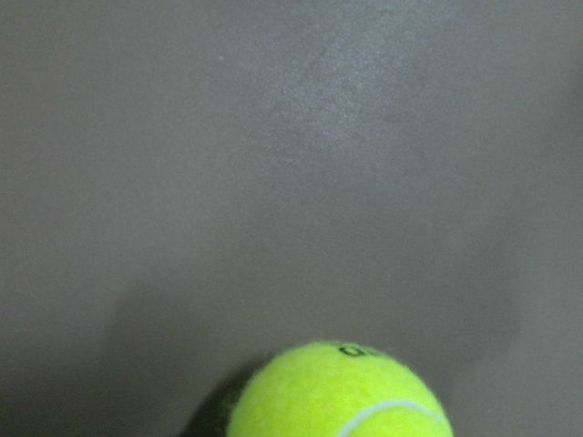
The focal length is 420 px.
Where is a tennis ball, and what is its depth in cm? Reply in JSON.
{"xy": [324, 389], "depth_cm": 11.2}
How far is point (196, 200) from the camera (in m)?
0.15
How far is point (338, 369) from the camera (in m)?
0.12
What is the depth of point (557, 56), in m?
0.19
